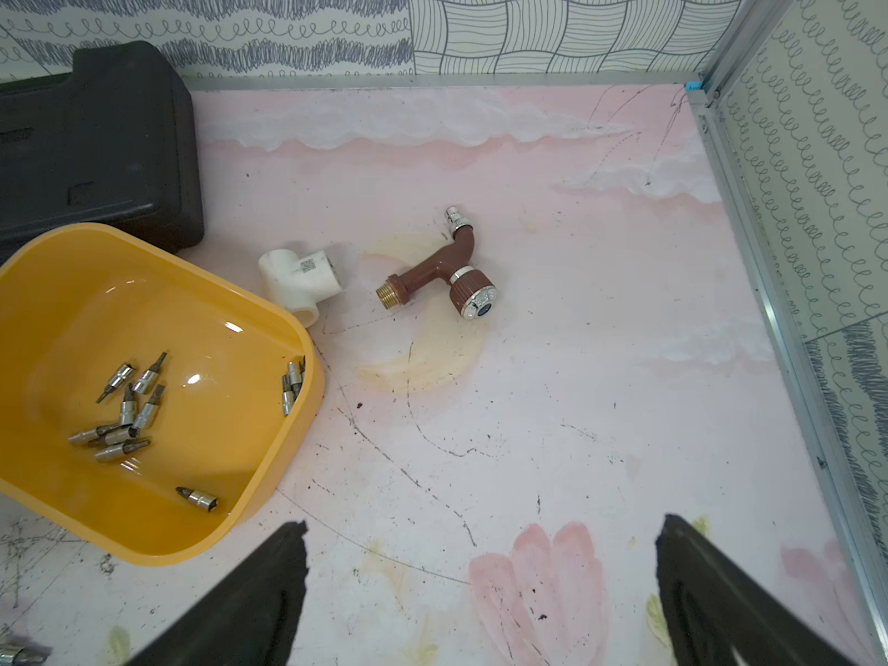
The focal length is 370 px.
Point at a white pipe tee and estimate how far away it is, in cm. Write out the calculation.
Location: (298, 277)
Endpoints: (284, 249), (317, 319)
Apparent size = √((317 - 284)² + (319 - 249)²) = 77 px
Real size ≈ 6.4 cm
Depth = focal length · real size / apparent size = 370 · 6.4 / 77 = 30.8 cm
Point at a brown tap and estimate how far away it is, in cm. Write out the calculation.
Location: (440, 273)
Endpoints: (424, 260), (485, 313)
Apparent size = √((485 - 424)² + (313 - 260)²) = 81 px
Real size ≈ 7.3 cm
Depth = focal length · real size / apparent size = 370 · 7.3 / 81 = 33.3 cm
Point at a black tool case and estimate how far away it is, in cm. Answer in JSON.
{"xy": [65, 143], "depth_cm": 30.6}
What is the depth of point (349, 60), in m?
0.437
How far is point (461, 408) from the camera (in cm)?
32.3
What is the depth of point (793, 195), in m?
0.416
